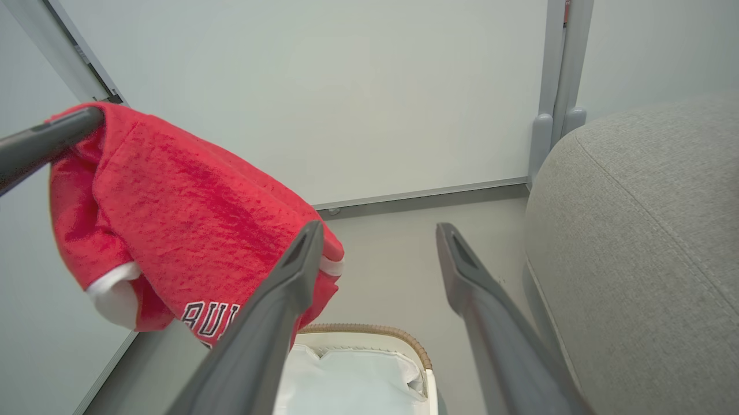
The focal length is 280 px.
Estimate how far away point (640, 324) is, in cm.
21.6
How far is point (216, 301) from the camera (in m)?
0.163
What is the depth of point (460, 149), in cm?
67.0
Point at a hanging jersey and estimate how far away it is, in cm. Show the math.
Position in the image: (172, 219)
Endpoints: (98, 310), (203, 140)
Size in pixels = sqrt((203 - 98)^2 + (310 - 140)^2) = 200 px
Actual size: about 11.4 cm
Depth = focal length * actual size / size in pixels = 280 * 11.4 / 200 = 16.0 cm
